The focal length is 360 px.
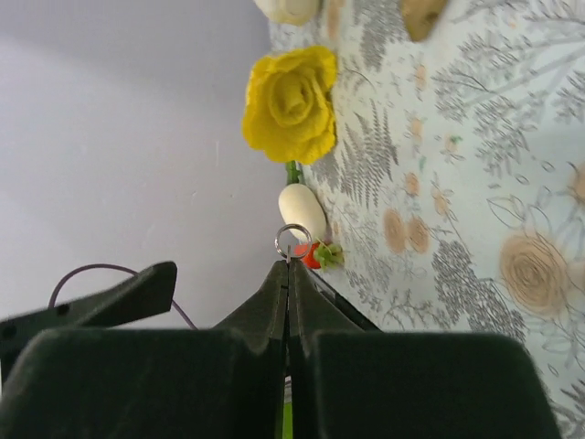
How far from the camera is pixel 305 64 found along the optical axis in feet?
1.327

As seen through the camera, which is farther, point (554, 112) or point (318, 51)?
point (318, 51)

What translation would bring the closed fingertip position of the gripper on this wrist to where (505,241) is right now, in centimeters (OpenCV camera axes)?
(11.4, -0.9, 4.0)

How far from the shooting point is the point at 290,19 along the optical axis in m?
0.396

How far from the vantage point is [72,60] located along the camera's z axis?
0.712 m

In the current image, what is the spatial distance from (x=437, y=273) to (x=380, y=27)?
0.644 ft

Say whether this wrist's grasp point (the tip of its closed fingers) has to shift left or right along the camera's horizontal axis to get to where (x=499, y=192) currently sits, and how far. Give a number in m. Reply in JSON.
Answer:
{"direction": "right", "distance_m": 0.110}

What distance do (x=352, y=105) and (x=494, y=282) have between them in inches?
9.04

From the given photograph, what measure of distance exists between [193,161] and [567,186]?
0.716 m

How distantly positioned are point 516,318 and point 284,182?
65.7 centimetres

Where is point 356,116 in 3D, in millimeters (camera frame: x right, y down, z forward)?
(64, -107, 359)

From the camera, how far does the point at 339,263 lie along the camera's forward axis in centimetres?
49.7

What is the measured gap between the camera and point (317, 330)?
0.078 m

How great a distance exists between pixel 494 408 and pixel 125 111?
2.738ft

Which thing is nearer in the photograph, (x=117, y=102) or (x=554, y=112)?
(x=554, y=112)

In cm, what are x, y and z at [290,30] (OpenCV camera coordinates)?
(-0.4, -30.5, 56.4)

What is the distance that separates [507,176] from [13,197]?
0.859 metres

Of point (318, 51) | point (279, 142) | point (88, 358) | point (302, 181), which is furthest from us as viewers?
point (302, 181)

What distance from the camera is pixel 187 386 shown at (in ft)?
0.102

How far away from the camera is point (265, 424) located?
6.2cm

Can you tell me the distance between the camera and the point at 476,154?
0.200m

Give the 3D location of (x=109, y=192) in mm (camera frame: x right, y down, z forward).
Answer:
(-385, -65, 748)

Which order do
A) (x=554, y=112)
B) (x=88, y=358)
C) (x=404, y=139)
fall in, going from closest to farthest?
(x=88, y=358), (x=554, y=112), (x=404, y=139)

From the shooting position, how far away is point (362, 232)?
39.6cm

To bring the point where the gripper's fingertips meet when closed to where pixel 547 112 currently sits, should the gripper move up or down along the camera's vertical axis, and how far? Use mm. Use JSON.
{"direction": "up", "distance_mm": 67}

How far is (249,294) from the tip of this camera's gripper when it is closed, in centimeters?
69.7

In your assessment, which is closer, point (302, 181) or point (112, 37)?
point (302, 181)
